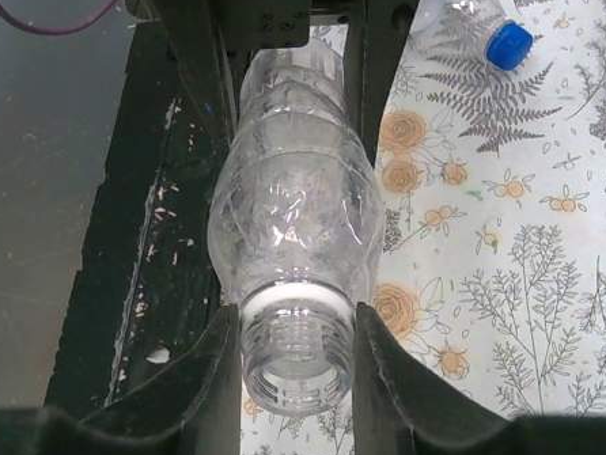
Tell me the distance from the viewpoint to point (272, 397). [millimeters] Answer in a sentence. The depth of point (272, 397) is 134 mm.
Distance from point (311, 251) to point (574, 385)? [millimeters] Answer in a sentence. The straight-line distance between point (574, 385) and point (311, 251) is 250 mm.
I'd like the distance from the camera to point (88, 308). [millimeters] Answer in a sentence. The distance from the camera to point (88, 308) is 415 mm.
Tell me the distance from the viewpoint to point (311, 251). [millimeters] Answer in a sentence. Seen from the camera, point (311, 251) lies at a depth of 146 mm.
